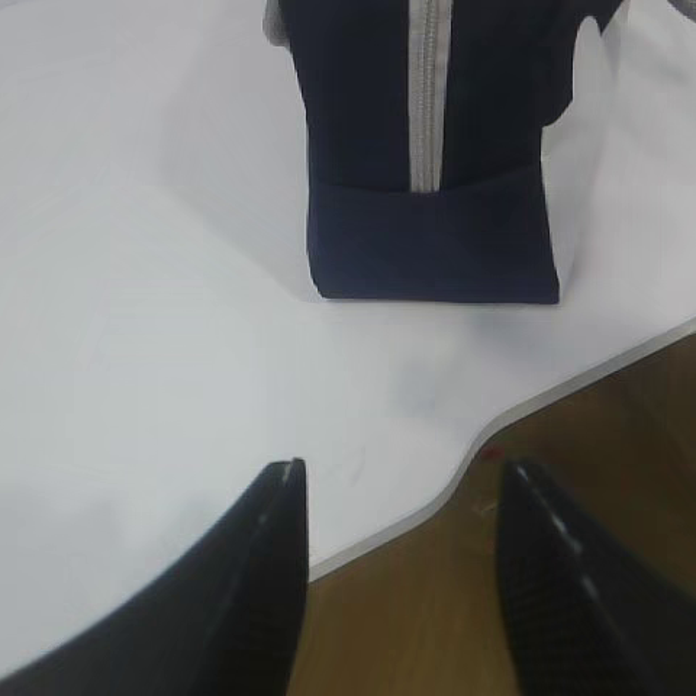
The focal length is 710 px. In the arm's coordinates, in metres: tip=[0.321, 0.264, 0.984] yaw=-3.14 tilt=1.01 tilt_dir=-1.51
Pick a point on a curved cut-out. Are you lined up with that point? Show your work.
Curved cut-out: pixel (505, 422)
Going straight down, the gripper lands: below the picture
Error right in the picture ≈ 0.033 m
Error up in the picture ≈ 0.109 m
Picture right, in the arm's axes = (cos(yaw), sin(yaw)) = (cos(-3.14), sin(-3.14)) = (-1.000, -0.002)
Picture up, in the arm's axes = (-sin(yaw), cos(yaw)) = (0.002, -1.000)
Move = error right × picture right + error up × picture up = 0.033 × (-1.000, -0.002) + 0.109 × (0.002, -1.000) = (-0.033, -0.109) m
Goal = tip + move = (0.321, 0.264) + (-0.033, -0.109) = (0.288, 0.155) m
Length of the move = √((-0.033)² + (-0.109)²) = 0.114 m
Lined up (within 0.02 m)? 0.114 ≥ 0.02, so no
